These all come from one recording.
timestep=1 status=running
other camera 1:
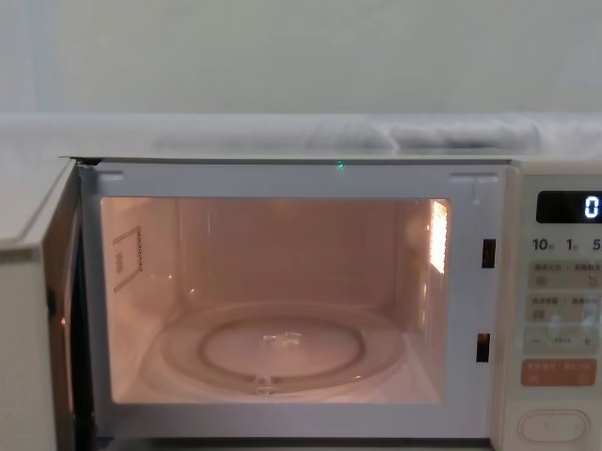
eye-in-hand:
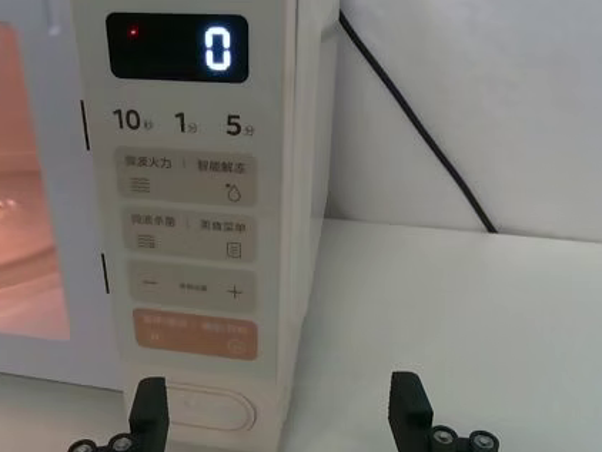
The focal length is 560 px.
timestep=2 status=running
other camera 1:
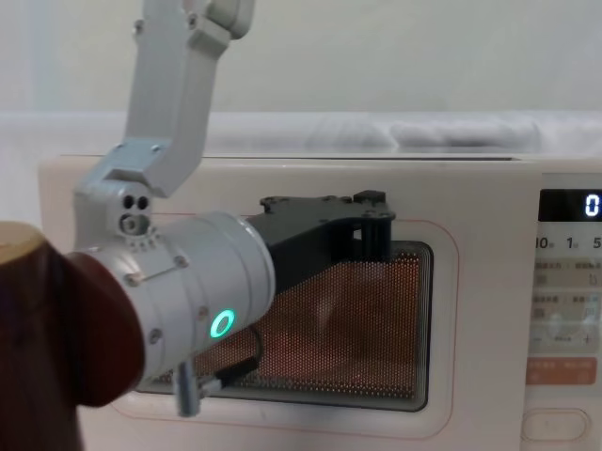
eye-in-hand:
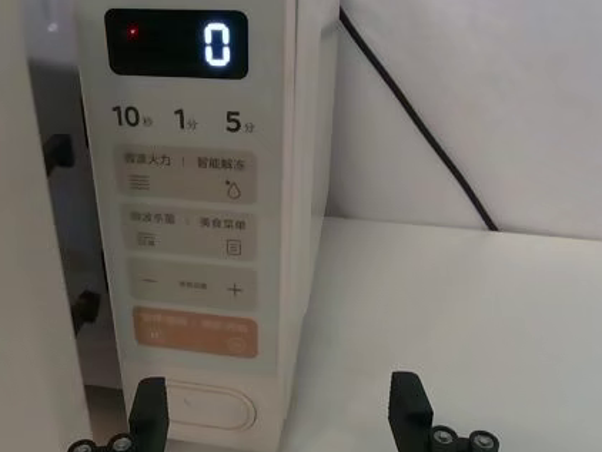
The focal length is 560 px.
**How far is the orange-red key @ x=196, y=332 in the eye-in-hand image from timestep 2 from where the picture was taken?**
258 millimetres

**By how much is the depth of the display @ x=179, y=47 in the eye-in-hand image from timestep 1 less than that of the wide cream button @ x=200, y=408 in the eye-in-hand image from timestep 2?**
79 millimetres

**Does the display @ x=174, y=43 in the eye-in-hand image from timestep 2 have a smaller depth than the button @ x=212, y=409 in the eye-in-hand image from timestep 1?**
yep

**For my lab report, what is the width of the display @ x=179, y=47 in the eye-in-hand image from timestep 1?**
23 millimetres

